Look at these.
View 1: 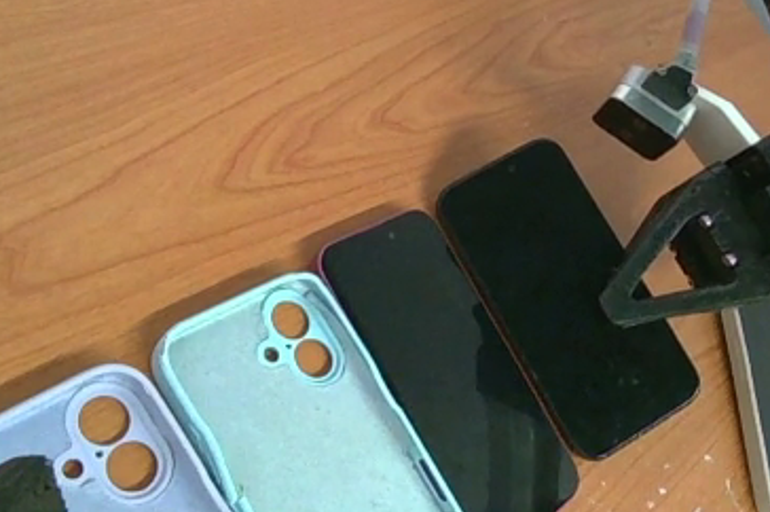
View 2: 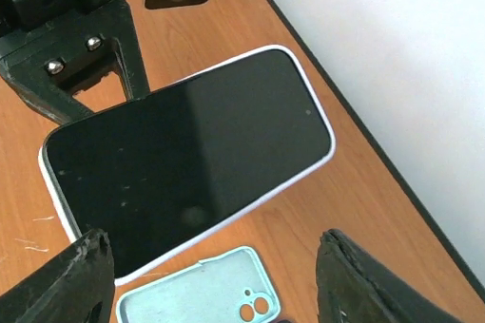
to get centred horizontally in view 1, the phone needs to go left.
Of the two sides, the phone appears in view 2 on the left.
